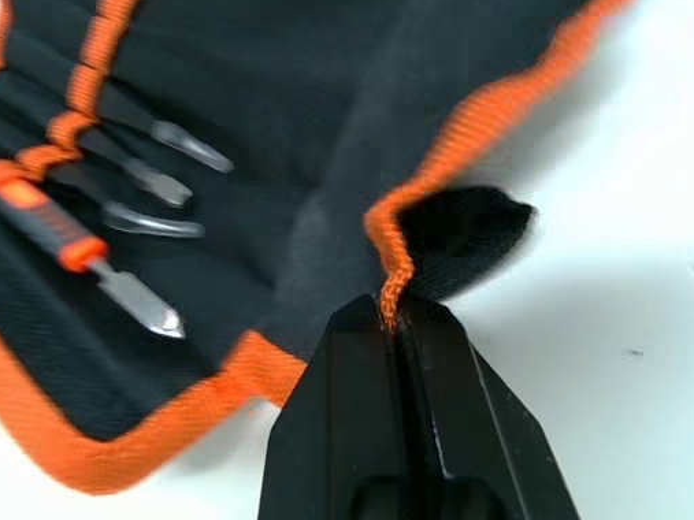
[INFO] the point at <624, 516> camera distance: 8.7 cm
[INFO] the point at <232, 201> camera distance: 13.8 cm
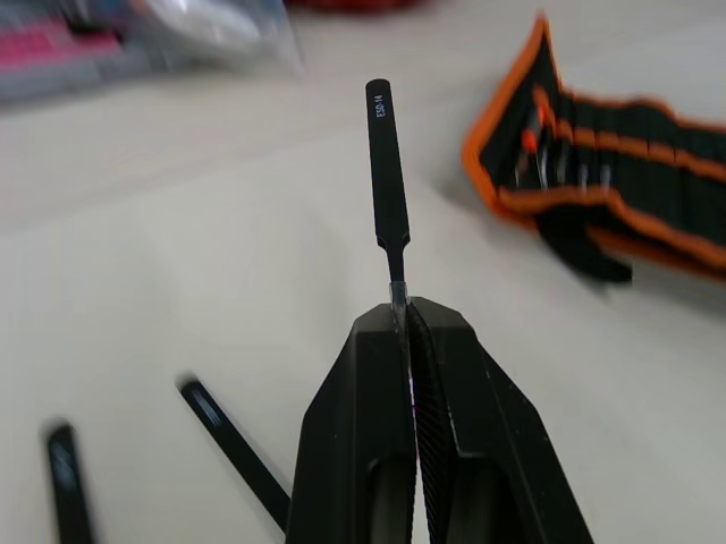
[INFO] the point at <237, 59> camera distance: 31.2 cm
[INFO] the point at <461, 240> camera distance: 20.9 cm
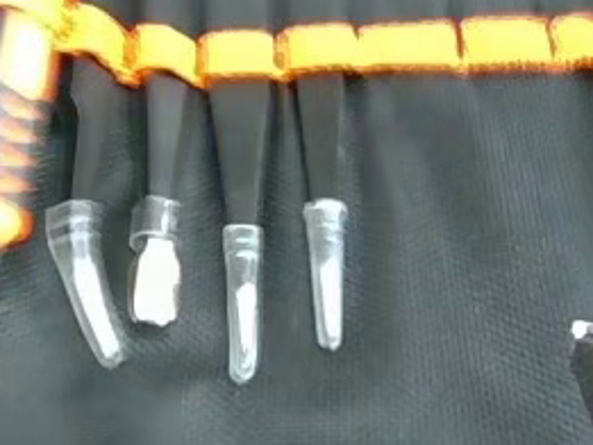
[INFO] the point at <296, 155> camera distance: 15.7 cm
[INFO] the point at <569, 309> camera distance: 13.8 cm
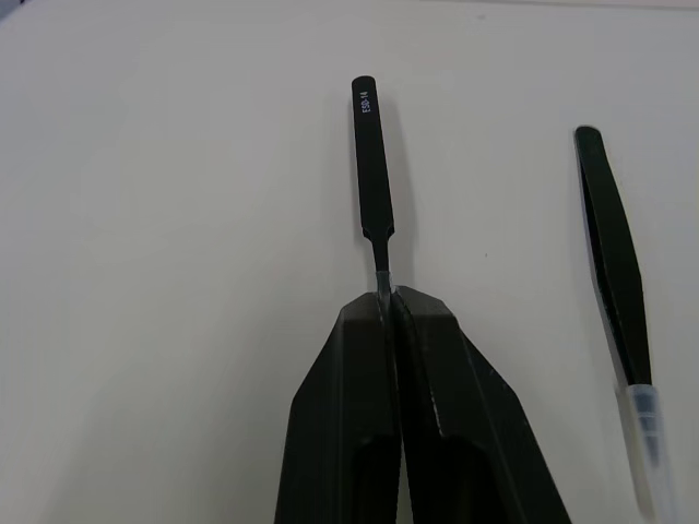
[INFO] the point at <641, 266> camera distance: 11.3 cm
[INFO] the point at <662, 278> camera distance: 11.0 cm
